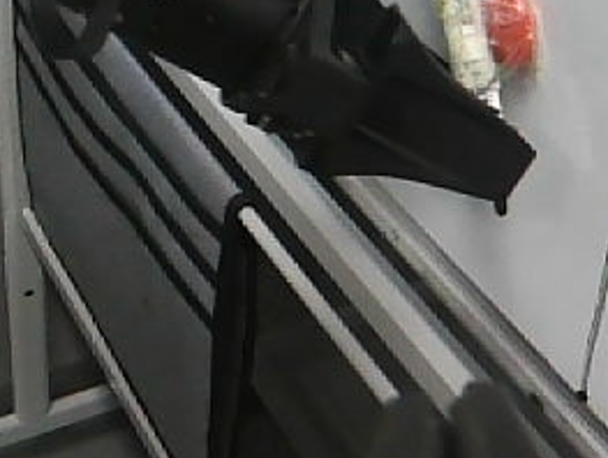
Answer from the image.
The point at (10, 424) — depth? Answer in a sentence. Along the camera's viewing axis, the point at (10, 424) is 135.4 centimeters out.
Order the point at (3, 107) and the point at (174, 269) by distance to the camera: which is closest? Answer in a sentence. The nearer to the camera, of the point at (3, 107) and the point at (174, 269), is the point at (174, 269).
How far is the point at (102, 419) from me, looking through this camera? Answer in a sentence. The distance from the camera to the point at (102, 419) comes out to 142.1 centimeters.
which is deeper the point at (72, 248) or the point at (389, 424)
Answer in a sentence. In terms of distance to the camera, between the point at (72, 248) and the point at (389, 424) the larger belongs to the point at (72, 248).
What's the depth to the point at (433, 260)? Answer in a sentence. The camera is separated from the point at (433, 260) by 48.5 centimeters.
